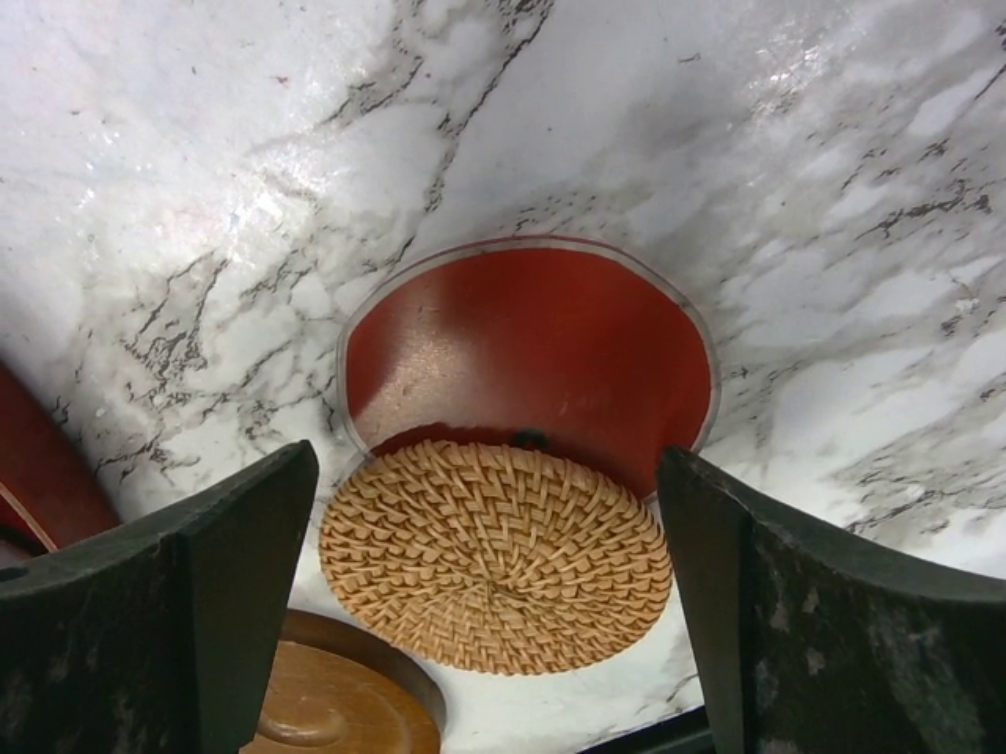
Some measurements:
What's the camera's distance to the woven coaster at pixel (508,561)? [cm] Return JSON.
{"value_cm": 16.8}

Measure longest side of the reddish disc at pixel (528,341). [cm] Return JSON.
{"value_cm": 8.3}

